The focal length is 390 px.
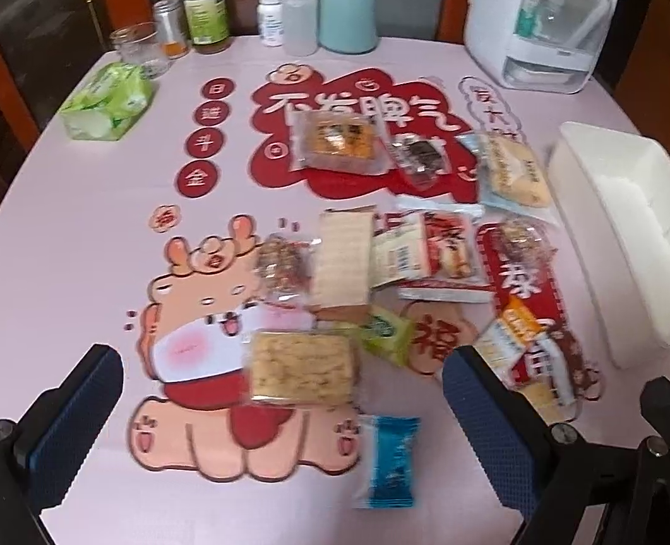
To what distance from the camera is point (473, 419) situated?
0.10 meters

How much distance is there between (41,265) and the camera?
0.36 metres

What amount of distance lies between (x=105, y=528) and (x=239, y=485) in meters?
0.13

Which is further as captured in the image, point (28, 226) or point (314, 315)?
point (28, 226)

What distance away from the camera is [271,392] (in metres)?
0.30

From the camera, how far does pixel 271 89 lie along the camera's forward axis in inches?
21.67

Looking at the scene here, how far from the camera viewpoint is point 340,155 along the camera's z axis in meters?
0.43

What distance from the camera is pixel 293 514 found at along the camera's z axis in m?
0.28

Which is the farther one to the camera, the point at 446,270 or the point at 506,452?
the point at 446,270

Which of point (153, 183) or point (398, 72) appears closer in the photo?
point (153, 183)

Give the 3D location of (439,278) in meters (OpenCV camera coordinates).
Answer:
(0.101, 0.007, 0.364)

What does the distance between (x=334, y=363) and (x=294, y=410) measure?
56 millimetres

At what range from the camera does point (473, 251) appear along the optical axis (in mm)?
367

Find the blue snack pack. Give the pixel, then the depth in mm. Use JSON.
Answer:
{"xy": [390, 461], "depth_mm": 289}

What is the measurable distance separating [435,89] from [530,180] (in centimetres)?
24.2

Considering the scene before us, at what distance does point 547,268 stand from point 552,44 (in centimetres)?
41.9

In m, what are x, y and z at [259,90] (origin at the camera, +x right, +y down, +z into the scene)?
(-0.112, -0.281, 0.547)

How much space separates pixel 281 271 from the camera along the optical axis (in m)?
0.36

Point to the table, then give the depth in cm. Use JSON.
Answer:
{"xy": [79, 254], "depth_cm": 37.7}
